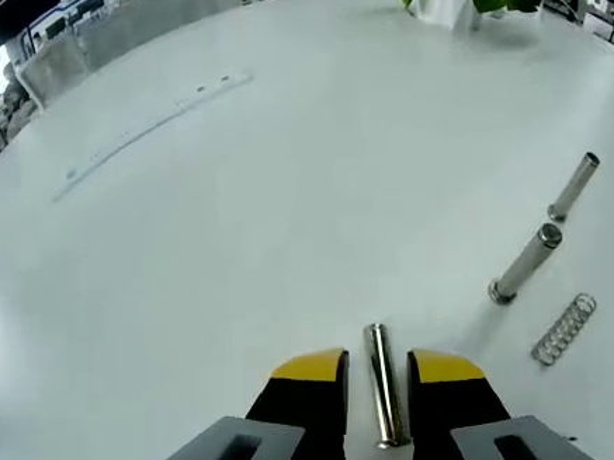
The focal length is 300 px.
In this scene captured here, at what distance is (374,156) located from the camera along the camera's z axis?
218 millimetres

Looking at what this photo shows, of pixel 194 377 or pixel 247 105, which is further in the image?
pixel 247 105

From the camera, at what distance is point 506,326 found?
5.02 inches

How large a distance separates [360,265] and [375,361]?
2.22 inches

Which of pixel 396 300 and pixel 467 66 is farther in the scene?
pixel 467 66

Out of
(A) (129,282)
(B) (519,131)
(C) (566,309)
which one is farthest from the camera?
(B) (519,131)

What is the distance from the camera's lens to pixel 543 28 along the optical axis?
0.539 meters

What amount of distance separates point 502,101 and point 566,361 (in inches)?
11.03

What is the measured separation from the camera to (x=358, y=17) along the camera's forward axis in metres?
0.492

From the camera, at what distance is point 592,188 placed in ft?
0.557

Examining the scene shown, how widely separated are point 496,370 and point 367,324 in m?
0.073

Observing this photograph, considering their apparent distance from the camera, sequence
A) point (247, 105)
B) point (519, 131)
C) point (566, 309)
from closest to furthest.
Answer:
point (566, 309)
point (519, 131)
point (247, 105)

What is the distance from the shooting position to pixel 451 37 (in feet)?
1.309

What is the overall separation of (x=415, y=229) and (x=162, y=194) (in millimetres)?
197

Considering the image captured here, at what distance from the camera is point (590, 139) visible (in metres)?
0.208

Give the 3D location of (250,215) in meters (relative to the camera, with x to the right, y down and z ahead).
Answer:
(-0.038, -0.010, 0.199)

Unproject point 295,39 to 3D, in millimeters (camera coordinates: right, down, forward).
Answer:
(-33, -307, 416)

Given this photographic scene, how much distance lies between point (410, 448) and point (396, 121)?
246 millimetres

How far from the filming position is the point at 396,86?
0.284 m

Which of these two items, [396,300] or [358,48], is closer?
[396,300]

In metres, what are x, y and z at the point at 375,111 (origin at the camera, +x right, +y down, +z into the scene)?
(0.061, -0.111, 0.256)

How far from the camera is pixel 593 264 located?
133 mm

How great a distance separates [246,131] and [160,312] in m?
0.172
